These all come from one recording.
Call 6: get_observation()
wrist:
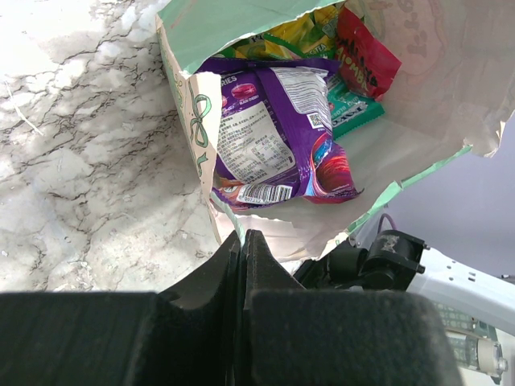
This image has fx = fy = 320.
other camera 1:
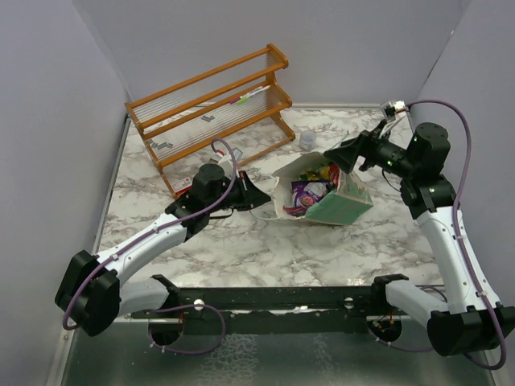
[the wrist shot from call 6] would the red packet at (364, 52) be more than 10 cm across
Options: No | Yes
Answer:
No
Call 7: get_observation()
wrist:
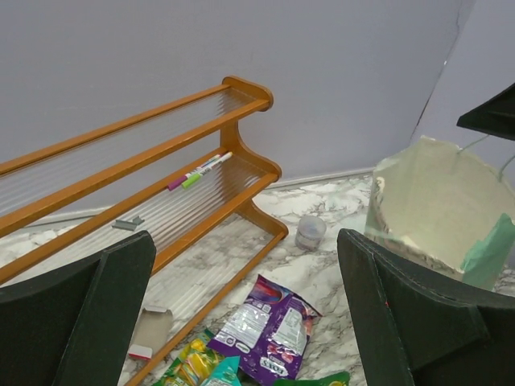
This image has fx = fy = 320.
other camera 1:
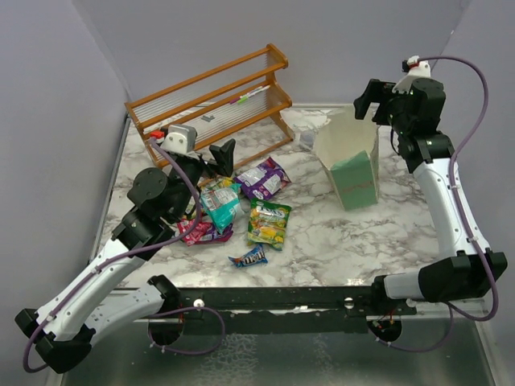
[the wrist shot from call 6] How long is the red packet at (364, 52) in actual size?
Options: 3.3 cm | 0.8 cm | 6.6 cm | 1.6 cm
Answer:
6.6 cm
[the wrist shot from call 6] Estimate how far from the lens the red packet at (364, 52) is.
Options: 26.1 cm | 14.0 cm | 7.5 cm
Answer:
26.1 cm
